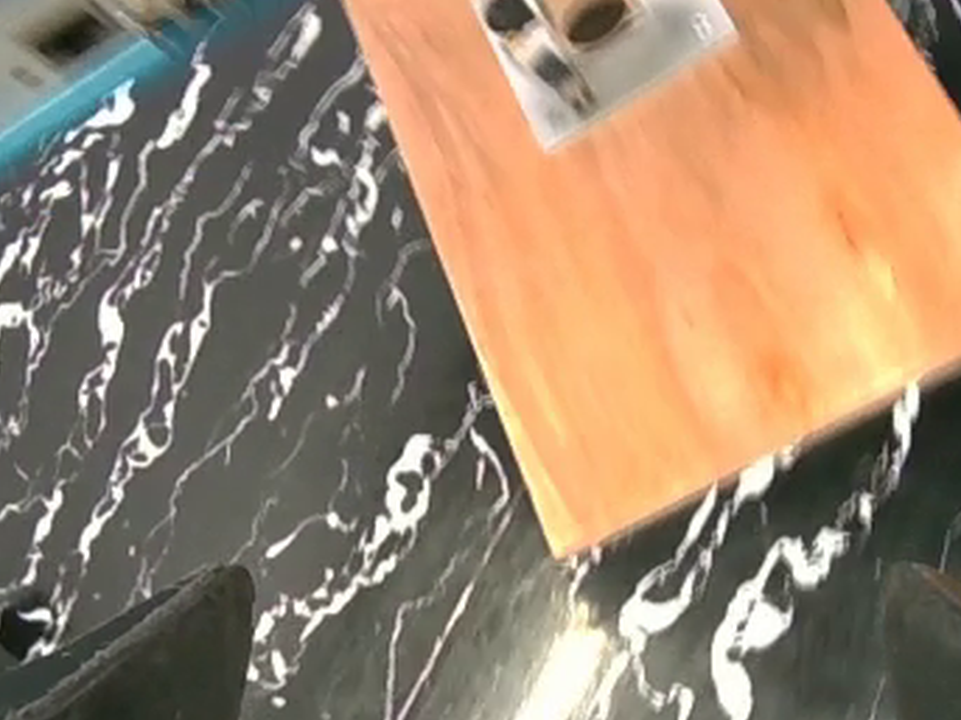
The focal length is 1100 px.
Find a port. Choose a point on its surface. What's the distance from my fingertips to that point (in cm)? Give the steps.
Where the fingertips would meet: pixel (563, 589), depth ≈ 14.9 cm
Port: pixel (77, 29), depth ≈ 20.0 cm
Ahead = object depth - fingertip depth = 20.0 - 14.9 = 5.1 cm
Right of the fingertips ≈ -9.0 cm
Down from the fingertips ≈ -9.6 cm
Total distance = √(ahead² + right² + down²) = √(5.1² + (-9.0)² + (-9.6)²) = 14.1 cm
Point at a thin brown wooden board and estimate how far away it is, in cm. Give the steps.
Pixel: (785, 239)
Edge pixels: (437, 245), (897, 24)
Apparent size = √((897 - 437)² + (245 - 24)²) = 510 px
Actual size ≈ 22.1 cm
Depth = focal length × actual size / apparent size = 1100 × 22.1 / 510 = 47.7 cm
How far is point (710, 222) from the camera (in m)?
0.461
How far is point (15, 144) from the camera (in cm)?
21.8
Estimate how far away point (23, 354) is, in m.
0.617
